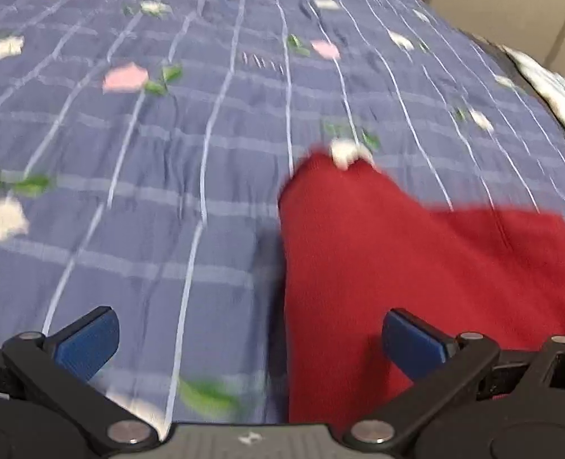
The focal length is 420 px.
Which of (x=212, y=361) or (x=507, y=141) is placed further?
(x=507, y=141)

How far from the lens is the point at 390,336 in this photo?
0.137 meters

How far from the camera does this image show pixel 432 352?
0.108m

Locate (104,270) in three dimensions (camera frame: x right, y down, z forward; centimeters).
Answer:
(-9.7, 2.3, 21.1)

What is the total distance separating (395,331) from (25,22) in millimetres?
537

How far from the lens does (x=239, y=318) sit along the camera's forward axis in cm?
21.5

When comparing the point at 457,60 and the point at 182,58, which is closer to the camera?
the point at 182,58

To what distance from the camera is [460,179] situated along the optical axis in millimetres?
363

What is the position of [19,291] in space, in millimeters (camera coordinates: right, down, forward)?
(-138, 34, 186)

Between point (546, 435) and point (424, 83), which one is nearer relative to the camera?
point (546, 435)

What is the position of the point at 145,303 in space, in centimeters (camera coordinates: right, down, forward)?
(-7.0, 3.9, 20.6)

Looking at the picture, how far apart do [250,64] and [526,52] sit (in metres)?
1.776

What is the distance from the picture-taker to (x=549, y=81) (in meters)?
0.907

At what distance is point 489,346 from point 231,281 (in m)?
0.161

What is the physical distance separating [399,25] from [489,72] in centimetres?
19.4

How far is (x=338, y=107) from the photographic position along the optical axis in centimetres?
41.9

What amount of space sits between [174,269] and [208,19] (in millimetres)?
428

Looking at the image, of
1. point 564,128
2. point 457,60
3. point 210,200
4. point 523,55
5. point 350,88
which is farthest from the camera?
point 523,55

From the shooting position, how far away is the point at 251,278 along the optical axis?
9.33 inches

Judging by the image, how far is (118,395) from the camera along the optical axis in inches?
6.58

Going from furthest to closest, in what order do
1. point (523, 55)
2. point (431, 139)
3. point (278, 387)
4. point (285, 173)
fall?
1. point (523, 55)
2. point (431, 139)
3. point (285, 173)
4. point (278, 387)

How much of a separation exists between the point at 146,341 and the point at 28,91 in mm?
263

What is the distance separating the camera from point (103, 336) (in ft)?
0.395
